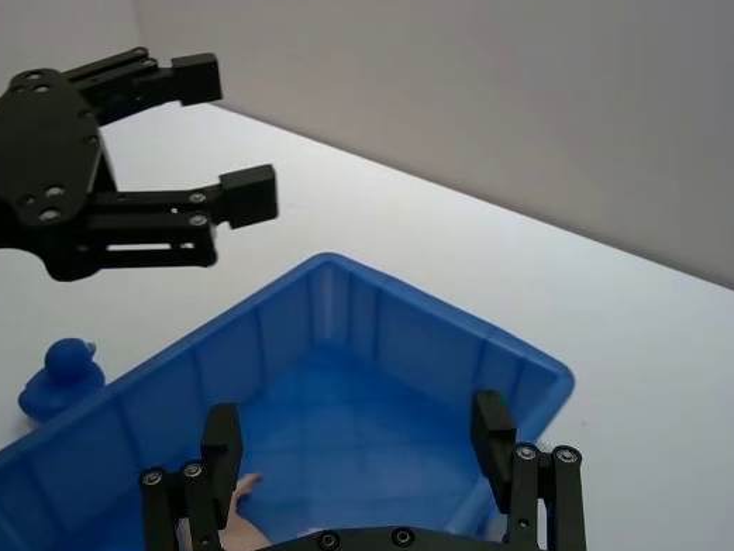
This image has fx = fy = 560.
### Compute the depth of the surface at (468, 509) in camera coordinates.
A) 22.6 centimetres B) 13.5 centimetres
A

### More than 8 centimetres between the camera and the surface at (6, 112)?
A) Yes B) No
A

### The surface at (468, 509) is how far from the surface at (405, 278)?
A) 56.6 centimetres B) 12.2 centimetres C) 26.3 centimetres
C

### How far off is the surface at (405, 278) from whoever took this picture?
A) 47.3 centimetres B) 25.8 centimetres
A

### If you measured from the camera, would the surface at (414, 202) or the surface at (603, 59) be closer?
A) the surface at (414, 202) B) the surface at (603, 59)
B

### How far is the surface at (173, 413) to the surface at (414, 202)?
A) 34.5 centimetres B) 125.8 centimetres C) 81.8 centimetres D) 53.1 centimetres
A

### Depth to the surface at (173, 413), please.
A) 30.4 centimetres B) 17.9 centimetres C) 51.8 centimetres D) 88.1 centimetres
A

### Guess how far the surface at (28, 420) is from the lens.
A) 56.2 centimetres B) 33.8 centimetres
B

